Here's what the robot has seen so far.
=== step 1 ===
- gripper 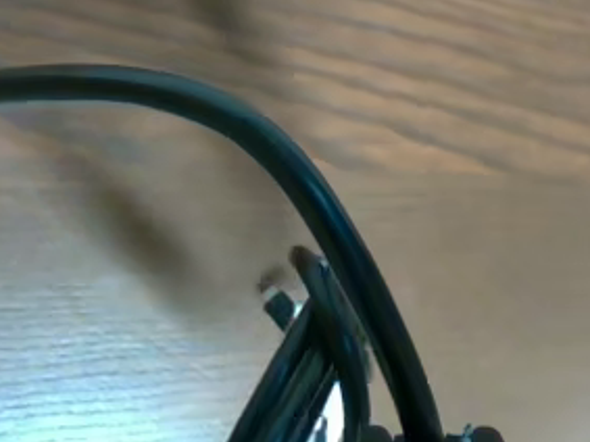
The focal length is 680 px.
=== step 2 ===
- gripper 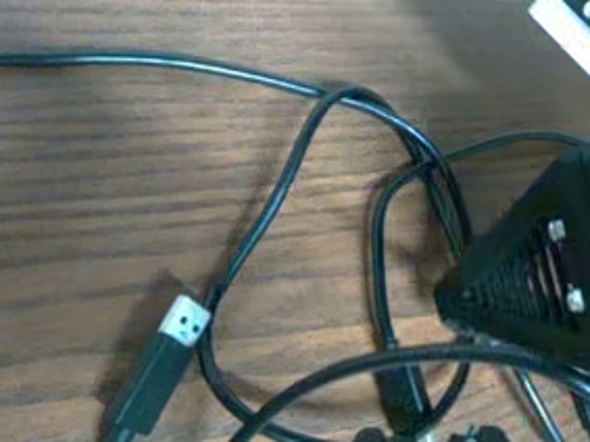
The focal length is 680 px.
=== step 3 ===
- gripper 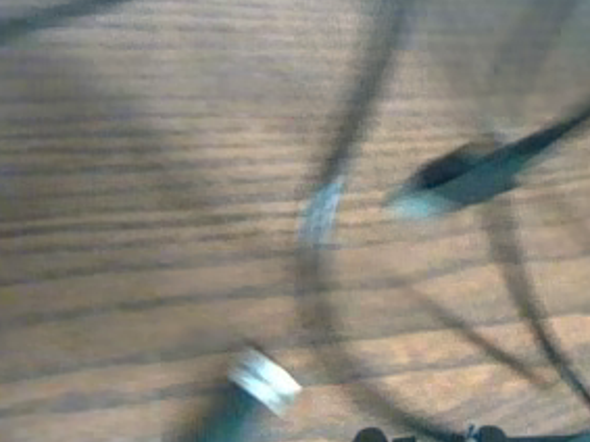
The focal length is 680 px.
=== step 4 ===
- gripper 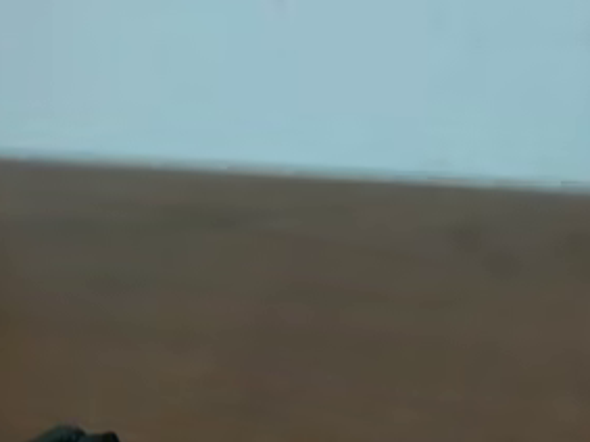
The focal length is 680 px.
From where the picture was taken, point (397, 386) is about 0.364 m away.
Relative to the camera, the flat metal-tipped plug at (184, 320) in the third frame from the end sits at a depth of 0.211 m.
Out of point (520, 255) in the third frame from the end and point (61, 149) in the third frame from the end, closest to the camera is point (520, 255) in the third frame from the end.
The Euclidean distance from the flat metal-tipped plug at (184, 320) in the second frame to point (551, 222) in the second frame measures 0.111 m.
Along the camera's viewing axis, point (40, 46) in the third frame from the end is 0.239 m out.
